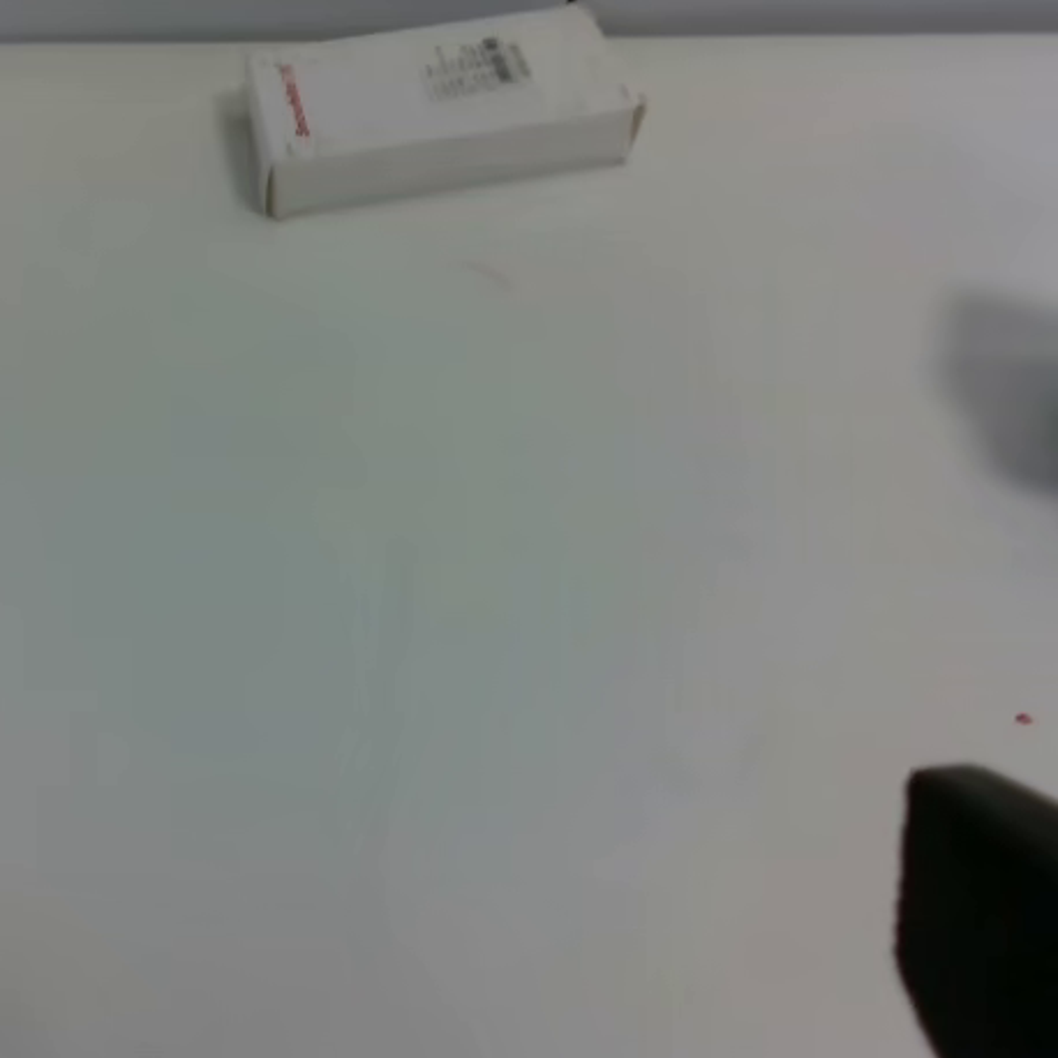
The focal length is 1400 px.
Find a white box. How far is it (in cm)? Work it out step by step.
Pixel: (440, 107)
Opposite edges: (251, 138), (626, 79)
Span in the image = √((626 − 251)² + (138 − 79)²) = 380 px
Real span ≈ 15.7 cm
Depth = focal length × real span ÷ span in the image = 1400 × 15.7 ÷ 380 = 57.8 cm
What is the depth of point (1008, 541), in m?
0.46
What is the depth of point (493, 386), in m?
0.52
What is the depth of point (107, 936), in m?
0.38
